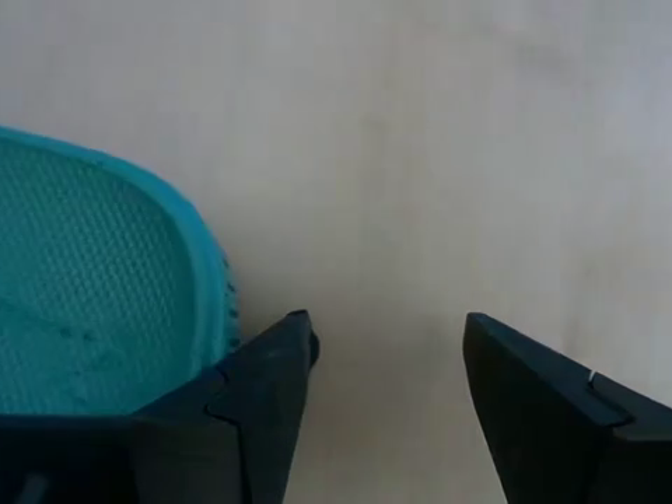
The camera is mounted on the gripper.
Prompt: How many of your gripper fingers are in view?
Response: Two fingers

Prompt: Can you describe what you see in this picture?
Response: A teal object with a textured surface and a raised rim lies on a pale surface at the left, with dark gripper fingers reaching in from the bottom.

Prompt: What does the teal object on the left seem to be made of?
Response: Plastic or rubber

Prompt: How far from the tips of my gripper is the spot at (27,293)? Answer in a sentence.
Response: The distance separating the spot at (27,293) from the fingertips is 0.081m.

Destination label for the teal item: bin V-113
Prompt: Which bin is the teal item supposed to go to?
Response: The teal item should go to bin V-113.

